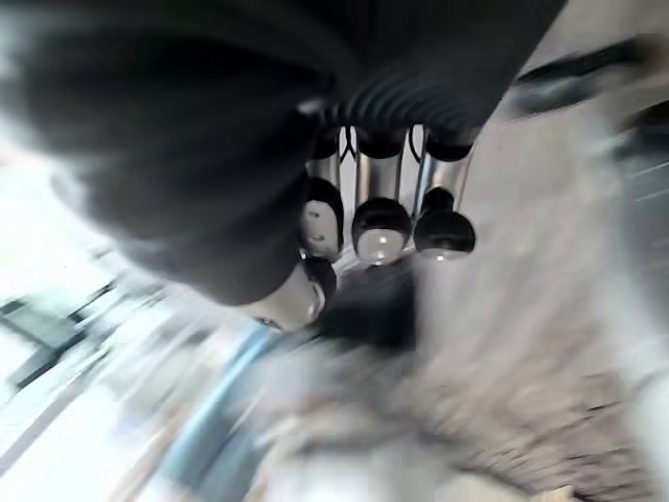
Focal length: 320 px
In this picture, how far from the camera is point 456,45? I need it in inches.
2.6 inches
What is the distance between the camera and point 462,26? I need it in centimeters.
6.3 centimeters
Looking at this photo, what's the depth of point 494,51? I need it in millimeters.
70 millimeters
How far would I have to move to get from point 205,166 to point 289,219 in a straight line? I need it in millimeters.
27 millimeters
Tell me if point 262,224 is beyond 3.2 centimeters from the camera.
Yes
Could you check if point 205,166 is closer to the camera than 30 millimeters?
No
